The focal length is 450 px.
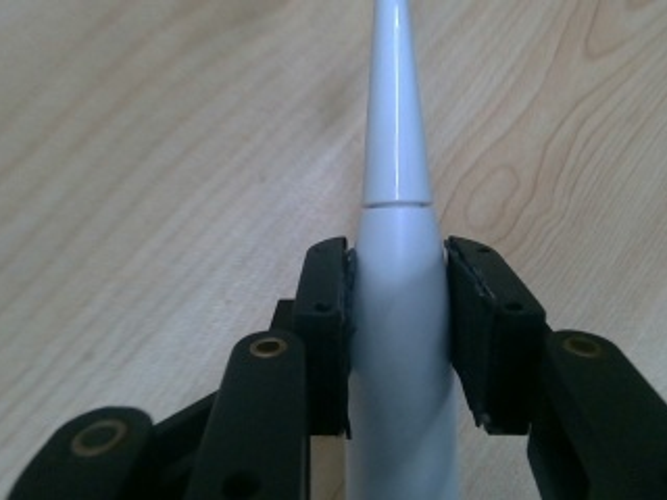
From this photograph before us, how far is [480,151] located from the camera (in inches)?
5.74

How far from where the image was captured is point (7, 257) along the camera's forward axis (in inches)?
5.20

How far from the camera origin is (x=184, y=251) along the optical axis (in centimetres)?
13.5

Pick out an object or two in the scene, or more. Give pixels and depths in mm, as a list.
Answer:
- toothbrush [394, 240]: 93 mm

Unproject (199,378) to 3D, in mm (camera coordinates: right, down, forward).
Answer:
(-38, 36, 128)

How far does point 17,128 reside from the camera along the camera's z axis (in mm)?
140

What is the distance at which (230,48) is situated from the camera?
0.148m

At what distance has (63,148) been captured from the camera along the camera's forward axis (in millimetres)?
139

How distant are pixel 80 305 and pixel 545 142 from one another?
0.152 m

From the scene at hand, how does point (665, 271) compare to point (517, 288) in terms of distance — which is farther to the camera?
point (665, 271)

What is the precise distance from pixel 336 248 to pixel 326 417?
36mm

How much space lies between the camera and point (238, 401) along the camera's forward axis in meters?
0.060

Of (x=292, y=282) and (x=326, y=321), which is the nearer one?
(x=326, y=321)

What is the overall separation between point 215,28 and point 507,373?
13.8cm

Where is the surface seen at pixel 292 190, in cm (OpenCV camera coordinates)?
(-1.2, -1.8, 14.0)

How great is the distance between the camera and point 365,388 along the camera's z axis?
0.094 m

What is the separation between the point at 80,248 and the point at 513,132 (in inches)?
5.49
